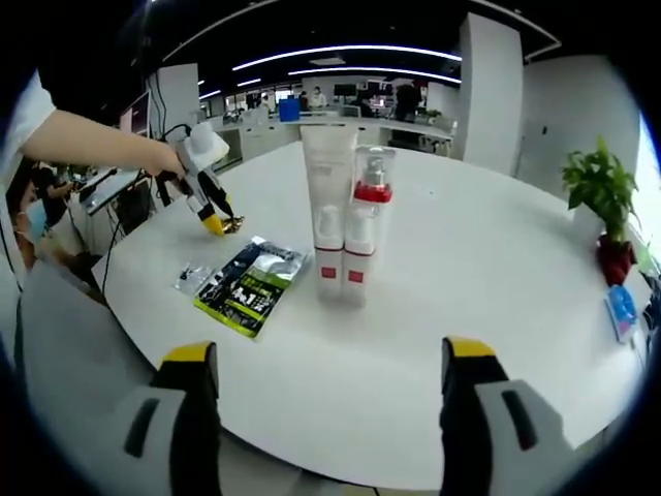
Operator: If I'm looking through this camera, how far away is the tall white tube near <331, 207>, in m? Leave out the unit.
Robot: 0.197
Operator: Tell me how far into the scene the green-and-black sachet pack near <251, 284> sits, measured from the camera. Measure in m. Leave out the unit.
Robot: 0.272
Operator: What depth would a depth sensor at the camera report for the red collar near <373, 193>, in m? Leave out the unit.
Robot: 0.201
